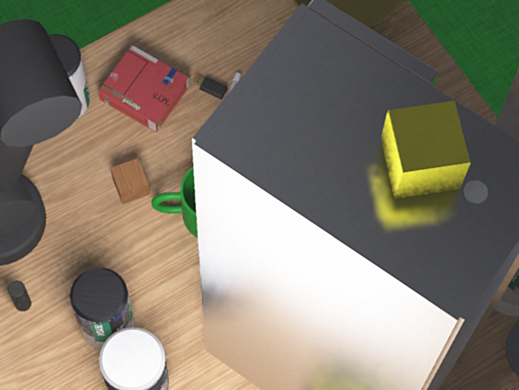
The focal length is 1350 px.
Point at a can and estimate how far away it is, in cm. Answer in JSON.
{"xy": [134, 361], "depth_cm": 151.3}
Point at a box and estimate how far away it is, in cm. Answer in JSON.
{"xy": [143, 88], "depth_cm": 173.6}
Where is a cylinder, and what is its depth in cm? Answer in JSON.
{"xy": [19, 296], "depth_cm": 159.5}
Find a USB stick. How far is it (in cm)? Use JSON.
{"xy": [211, 86], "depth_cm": 175.9}
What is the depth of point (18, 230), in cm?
165.1
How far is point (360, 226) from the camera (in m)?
1.057
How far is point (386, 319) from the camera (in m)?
1.129
